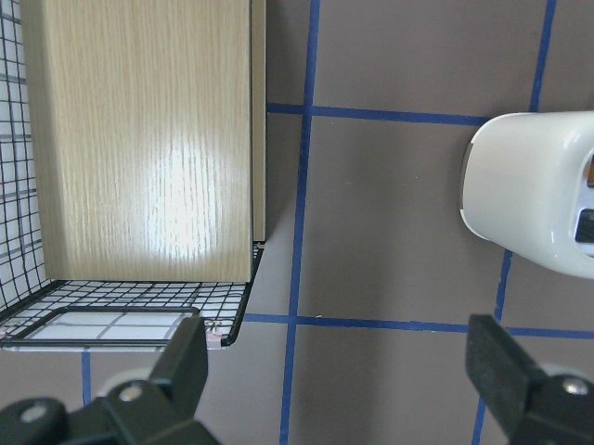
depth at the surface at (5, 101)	14.3 inches
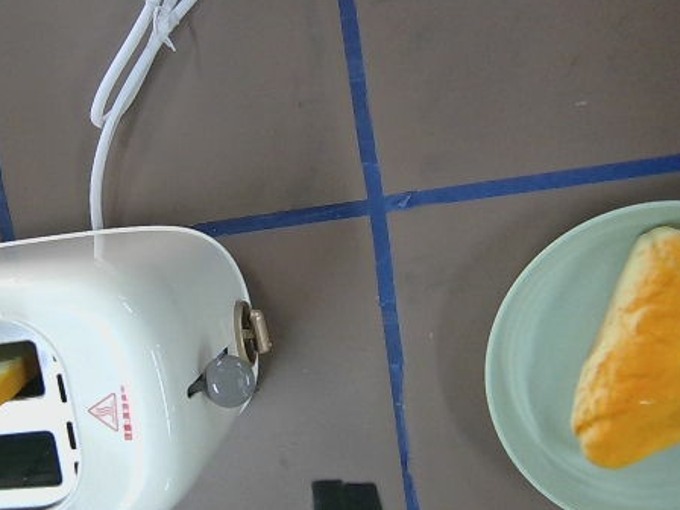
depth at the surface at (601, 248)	16.5 inches
